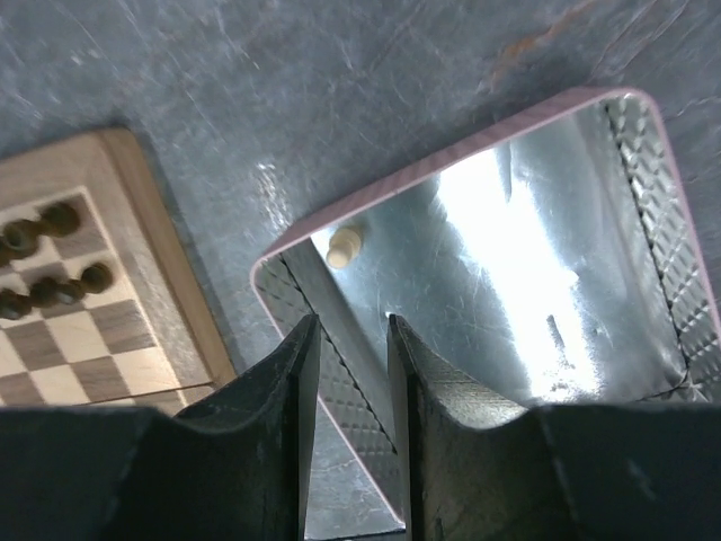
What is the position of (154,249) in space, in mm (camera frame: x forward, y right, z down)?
(226, -105, -11)

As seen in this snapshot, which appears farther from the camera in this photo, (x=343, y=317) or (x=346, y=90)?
(x=343, y=317)

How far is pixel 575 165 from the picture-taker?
0.202 m

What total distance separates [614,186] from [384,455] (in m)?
0.189

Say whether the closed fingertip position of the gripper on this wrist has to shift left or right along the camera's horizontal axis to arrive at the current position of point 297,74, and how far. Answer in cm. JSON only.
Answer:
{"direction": "left", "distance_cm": 2.6}

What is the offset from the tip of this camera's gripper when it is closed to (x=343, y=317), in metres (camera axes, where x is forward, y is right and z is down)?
(0.100, -0.006, 0.008)

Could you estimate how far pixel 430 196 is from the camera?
0.217m

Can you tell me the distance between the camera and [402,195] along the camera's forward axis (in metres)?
0.218

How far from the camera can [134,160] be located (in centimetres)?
22.3

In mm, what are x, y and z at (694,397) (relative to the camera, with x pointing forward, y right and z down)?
(225, 174, 65)

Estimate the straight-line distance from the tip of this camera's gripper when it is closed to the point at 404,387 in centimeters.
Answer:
5.9

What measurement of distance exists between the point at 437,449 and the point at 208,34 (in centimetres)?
21.6

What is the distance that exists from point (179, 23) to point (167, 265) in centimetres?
11.8

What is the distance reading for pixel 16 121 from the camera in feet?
0.769

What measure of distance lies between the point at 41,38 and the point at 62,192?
3.01 inches

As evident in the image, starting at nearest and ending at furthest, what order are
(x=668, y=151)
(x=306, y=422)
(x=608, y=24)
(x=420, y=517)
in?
(x=420, y=517) → (x=306, y=422) → (x=668, y=151) → (x=608, y=24)

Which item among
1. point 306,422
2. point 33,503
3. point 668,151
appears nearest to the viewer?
point 33,503

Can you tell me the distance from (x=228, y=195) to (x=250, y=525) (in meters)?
0.196

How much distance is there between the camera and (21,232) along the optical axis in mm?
194

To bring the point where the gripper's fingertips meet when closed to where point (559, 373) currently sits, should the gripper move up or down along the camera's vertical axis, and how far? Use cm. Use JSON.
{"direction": "down", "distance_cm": 3.8}

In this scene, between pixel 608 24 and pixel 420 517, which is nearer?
pixel 420 517

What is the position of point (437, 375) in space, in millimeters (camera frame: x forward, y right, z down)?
(92, 17, 22)

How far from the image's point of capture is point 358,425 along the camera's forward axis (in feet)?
0.797

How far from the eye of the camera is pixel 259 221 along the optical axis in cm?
23.7

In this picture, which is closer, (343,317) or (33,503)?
(33,503)

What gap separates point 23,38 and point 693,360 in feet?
1.220

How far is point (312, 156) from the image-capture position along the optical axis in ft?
0.724
